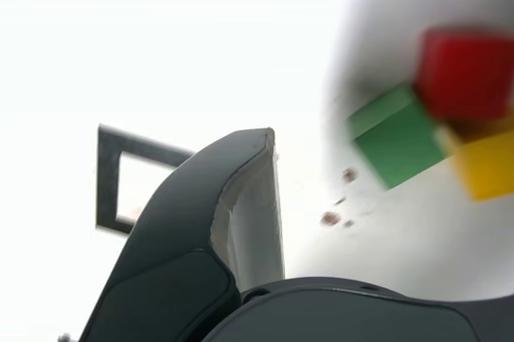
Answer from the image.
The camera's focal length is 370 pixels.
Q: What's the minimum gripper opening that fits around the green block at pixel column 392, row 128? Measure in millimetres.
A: 40 mm
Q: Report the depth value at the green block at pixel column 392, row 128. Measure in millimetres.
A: 203 mm
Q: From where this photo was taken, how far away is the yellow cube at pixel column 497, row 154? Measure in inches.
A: 8.1 in
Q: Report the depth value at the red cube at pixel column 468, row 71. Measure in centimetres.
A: 18.9 cm
